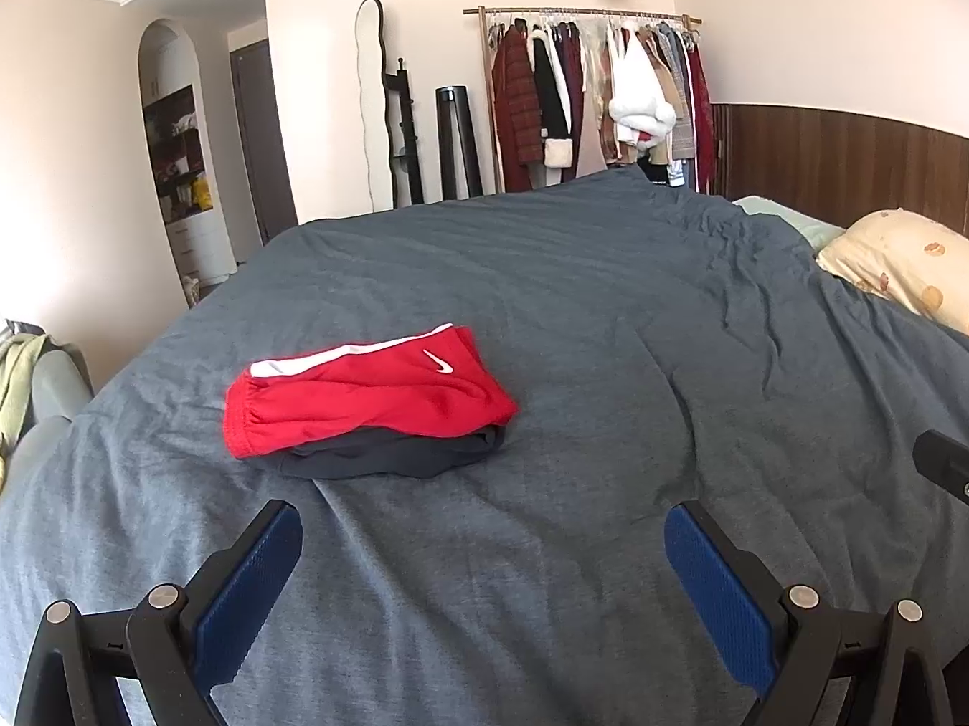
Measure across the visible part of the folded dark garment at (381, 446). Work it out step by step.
Real size ≈ 4.6 cm
Edges: (381, 428), (382, 476)
Size in pixels = √((382 − 381)² + (476 − 428)²) = 48 px
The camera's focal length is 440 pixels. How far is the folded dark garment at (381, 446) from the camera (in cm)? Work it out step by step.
Depth = focal length × real size ÷ size in pixels = 440 × 4.6 ÷ 48 = 42.2 cm
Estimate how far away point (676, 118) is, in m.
1.45
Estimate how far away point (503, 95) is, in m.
1.54
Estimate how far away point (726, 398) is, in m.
0.47
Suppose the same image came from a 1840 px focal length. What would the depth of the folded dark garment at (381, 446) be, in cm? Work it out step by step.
Depth = focal length × real size ÷ size in pixels = 1840 × 4.6 ÷ 48 = 176.3 cm
